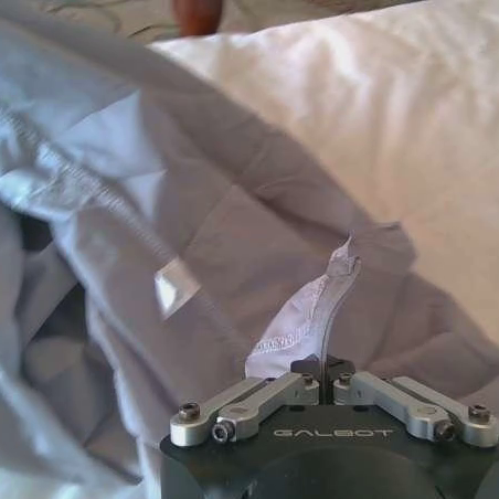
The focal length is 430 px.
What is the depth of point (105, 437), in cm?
26.2
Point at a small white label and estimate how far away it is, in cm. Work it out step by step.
Position in the image: (173, 290)
Edge pixels: (159, 271), (183, 304)
Size in pixels = √((183 - 159)² + (304 - 271)²) = 41 px
Physical size ≈ 2.6 cm
Distance from the camera = focal length × physical size / size in pixels = 430 × 2.6 / 41 = 27.3 cm
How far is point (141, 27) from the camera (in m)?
1.922
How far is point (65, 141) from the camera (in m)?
0.293
